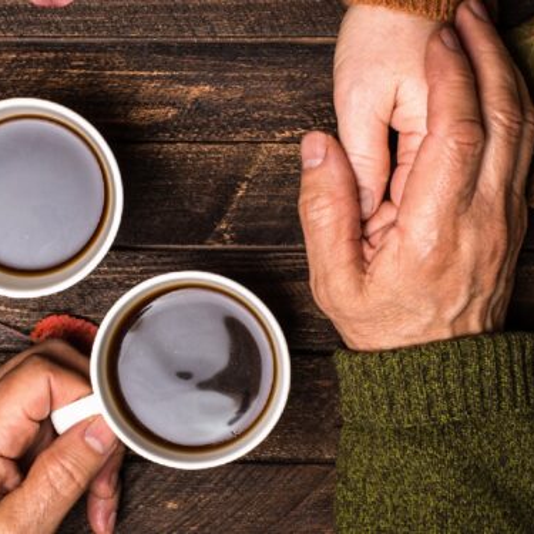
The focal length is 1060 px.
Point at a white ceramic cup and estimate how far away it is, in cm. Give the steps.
Pixel: (145, 442)
Endpoints: (54, 413), (288, 353)
Span in the image = √((288 - 54)² + (413 - 353)²) = 242 px
Real span ≈ 10.2 cm
Depth = focal length × real span / span in the image = 1060 × 10.2 / 242 = 44.7 cm
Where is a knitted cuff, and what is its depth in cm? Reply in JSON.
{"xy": [452, 380], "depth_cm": 45.0}
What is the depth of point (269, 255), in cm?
52.5
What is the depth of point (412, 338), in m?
0.462
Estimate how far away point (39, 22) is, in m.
0.523
